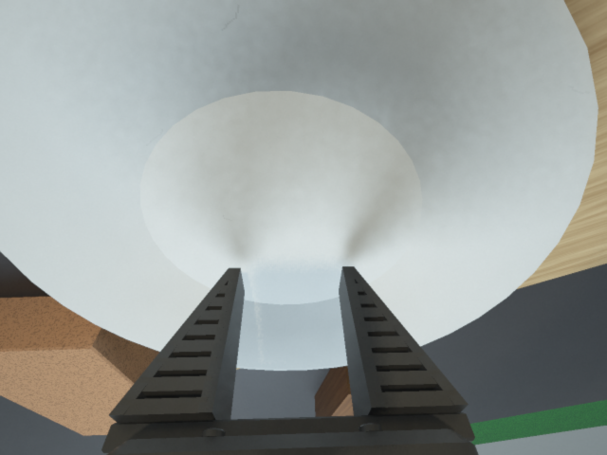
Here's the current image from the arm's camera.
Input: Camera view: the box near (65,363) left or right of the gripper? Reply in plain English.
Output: Looks like left.
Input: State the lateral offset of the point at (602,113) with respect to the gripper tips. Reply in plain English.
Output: Close to 9 cm to the right.
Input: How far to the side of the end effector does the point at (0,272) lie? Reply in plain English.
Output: About 13 cm to the left, I think.
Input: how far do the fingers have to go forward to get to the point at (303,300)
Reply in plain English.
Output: 1 cm more.
